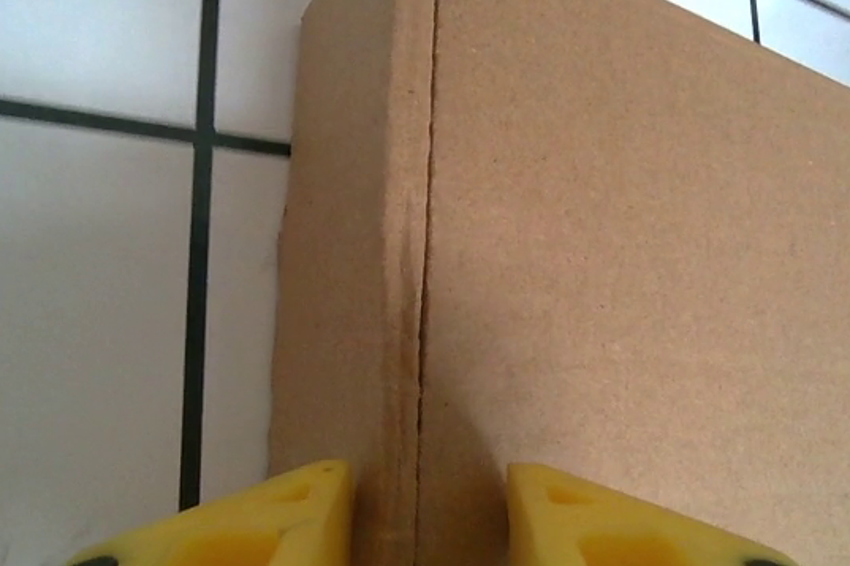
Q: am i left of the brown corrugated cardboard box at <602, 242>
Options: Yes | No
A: Yes
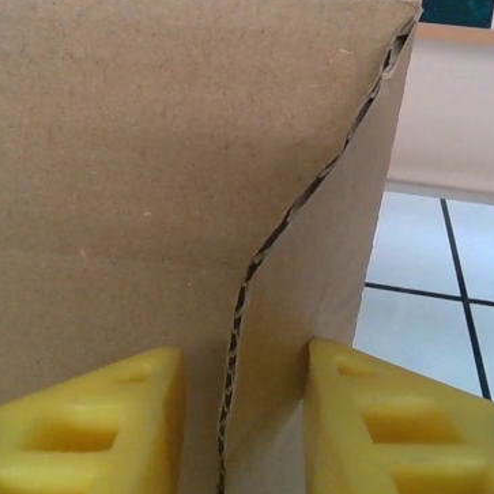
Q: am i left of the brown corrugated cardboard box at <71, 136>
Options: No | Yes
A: No
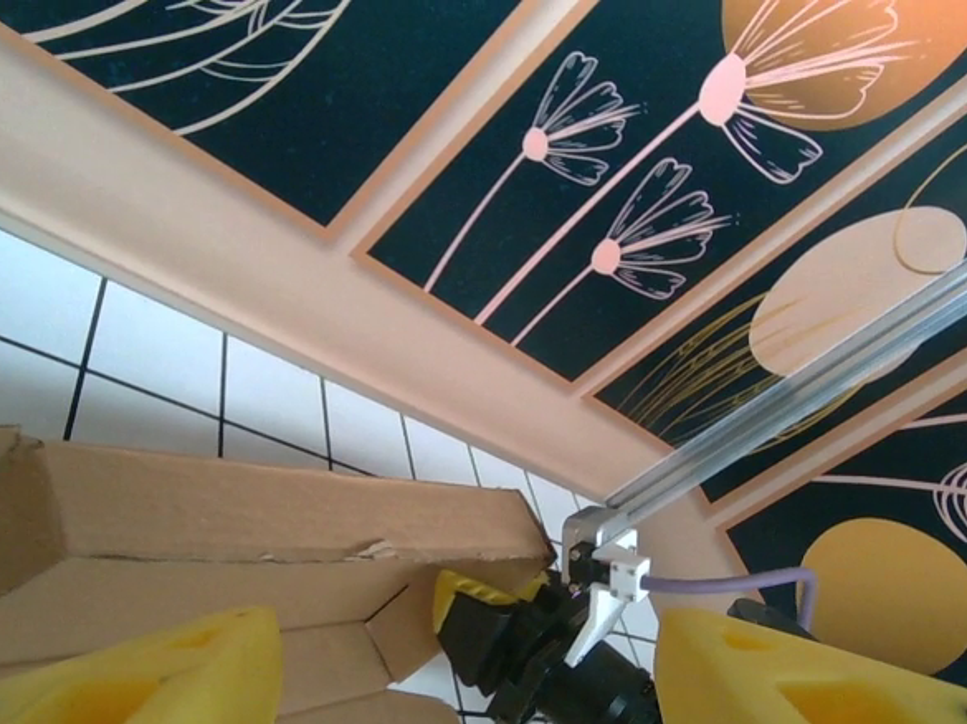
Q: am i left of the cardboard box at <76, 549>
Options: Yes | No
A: No
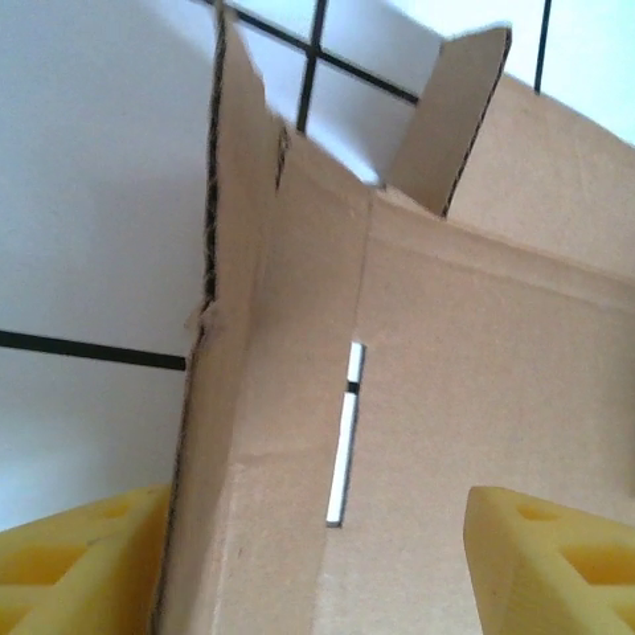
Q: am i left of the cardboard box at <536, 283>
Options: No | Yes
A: Yes
